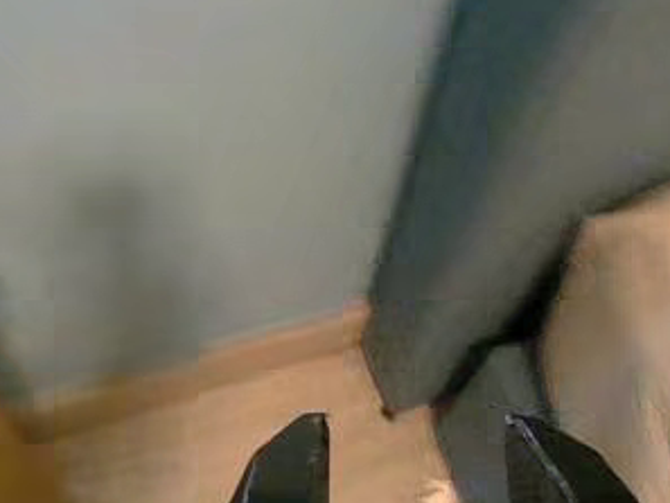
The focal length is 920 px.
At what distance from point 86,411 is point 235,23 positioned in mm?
461

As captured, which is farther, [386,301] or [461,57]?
[386,301]

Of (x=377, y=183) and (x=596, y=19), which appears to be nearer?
(x=596, y=19)

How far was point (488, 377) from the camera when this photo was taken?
0.668 m

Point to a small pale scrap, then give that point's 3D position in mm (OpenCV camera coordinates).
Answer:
(438, 501), at (92, 224, 801)

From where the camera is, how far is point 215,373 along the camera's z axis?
2.739ft

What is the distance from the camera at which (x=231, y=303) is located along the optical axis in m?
0.764

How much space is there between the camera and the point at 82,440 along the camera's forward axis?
2.658 feet

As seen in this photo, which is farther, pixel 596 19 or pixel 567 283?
pixel 567 283

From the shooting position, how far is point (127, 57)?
1.513 ft

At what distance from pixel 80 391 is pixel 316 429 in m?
0.737

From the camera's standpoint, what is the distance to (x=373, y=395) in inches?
33.17

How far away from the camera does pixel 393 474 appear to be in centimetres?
81.1

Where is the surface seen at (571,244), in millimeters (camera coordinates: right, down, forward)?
(143, -3, 554)

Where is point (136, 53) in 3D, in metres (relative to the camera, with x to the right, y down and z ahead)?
(-0.098, -0.097, 0.459)

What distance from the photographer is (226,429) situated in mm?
818

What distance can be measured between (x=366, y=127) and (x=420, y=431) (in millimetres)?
356

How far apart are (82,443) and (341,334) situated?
0.833 ft
